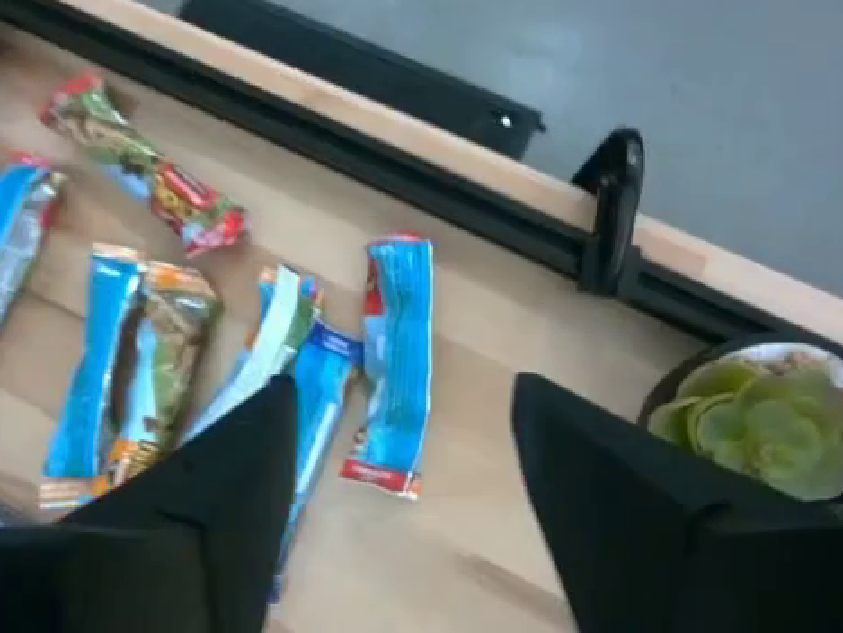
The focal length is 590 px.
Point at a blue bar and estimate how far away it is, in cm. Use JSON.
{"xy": [398, 355], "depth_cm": 26.9}
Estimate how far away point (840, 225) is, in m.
1.030
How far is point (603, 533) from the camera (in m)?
0.077
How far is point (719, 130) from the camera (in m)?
1.072
